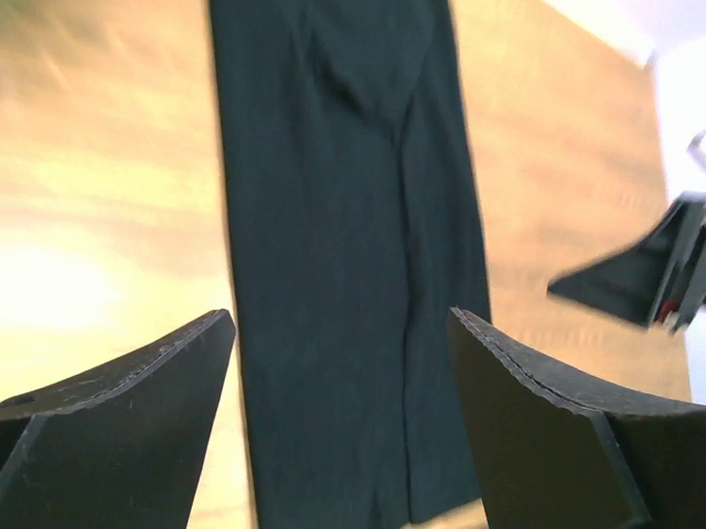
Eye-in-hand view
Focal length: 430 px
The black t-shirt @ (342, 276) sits 14.0 inches from the camera.
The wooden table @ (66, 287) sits 10.3 inches from the camera.
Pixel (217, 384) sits 4.1 inches from the camera.
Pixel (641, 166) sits 25.2 inches from the camera.
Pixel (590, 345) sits 21.0 inches from the camera.
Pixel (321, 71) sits 14.4 inches from the camera.
